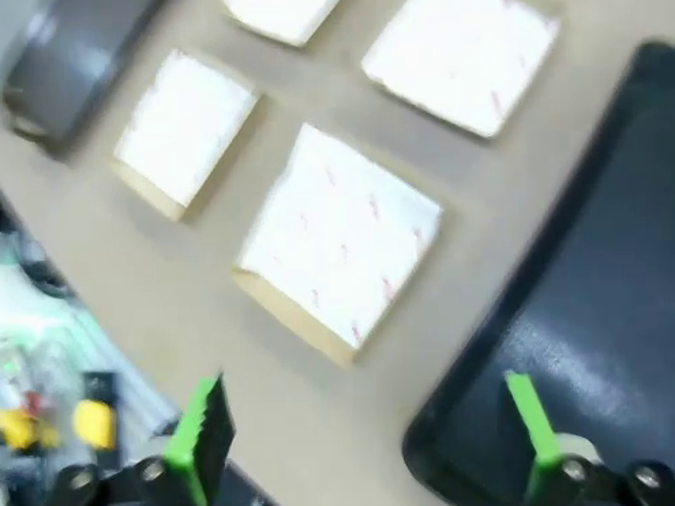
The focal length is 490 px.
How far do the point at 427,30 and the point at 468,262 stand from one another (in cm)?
21.2

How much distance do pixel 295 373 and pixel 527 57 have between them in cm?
33.0

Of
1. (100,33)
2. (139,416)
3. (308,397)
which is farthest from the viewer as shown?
(139,416)

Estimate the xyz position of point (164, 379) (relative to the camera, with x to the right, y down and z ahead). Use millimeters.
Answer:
(-169, 123, 449)

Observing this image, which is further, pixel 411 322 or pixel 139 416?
pixel 139 416

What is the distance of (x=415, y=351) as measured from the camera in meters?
0.37

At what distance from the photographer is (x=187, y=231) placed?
1.520ft

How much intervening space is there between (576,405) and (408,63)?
1.022ft

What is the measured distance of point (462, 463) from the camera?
0.34 meters

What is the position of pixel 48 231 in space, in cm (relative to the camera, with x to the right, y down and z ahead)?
(-36.2, -2.7, 54.5)

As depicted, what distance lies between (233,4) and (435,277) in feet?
1.21

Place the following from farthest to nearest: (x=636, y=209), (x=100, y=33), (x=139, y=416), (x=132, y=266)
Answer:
(x=139, y=416) > (x=100, y=33) > (x=132, y=266) > (x=636, y=209)

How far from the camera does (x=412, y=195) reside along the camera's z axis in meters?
0.37

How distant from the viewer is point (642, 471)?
3.27 inches

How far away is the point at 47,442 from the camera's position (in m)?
0.67

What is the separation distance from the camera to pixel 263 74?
460 millimetres

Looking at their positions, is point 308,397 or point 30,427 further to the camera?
point 30,427

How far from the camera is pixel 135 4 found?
1.790 feet

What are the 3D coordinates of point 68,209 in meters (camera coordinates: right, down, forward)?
(-0.324, -0.052, 0.534)

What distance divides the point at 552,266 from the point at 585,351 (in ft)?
0.22

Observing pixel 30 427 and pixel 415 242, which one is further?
pixel 30 427

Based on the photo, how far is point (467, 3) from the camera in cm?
39.9

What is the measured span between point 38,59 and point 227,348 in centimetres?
55.1
